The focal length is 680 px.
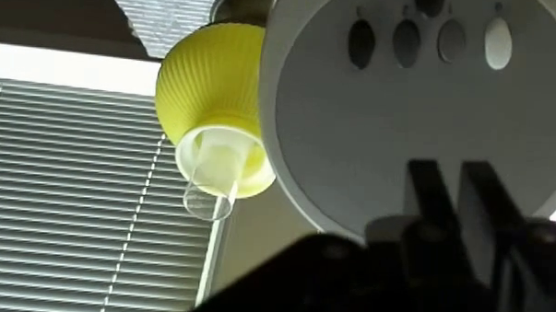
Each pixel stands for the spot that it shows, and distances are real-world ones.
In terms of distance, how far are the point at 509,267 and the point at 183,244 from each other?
95.8cm

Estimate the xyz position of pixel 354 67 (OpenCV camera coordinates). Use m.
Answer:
(0.031, -0.036, 0.272)

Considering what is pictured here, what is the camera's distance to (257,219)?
1.087 meters

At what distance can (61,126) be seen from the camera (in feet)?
4.022

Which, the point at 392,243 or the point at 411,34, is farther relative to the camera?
the point at 411,34

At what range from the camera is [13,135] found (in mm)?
1200

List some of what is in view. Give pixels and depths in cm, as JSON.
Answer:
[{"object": "dark button", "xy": [361, 44], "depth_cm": 26.4}, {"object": "white button", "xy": [497, 44], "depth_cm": 25.6}]

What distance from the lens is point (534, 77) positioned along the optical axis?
26.4 centimetres

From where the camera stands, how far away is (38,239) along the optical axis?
105.3 centimetres

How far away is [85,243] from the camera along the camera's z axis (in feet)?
3.454

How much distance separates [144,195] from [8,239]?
0.685 feet

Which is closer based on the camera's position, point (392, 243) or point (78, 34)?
point (392, 243)

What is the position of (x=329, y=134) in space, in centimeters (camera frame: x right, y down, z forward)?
(2.2, -0.9, 28.8)

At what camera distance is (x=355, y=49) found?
265 mm

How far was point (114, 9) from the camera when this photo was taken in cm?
140.4

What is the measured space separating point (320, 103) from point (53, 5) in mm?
1258

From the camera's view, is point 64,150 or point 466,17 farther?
point 64,150

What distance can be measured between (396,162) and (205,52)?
479 mm
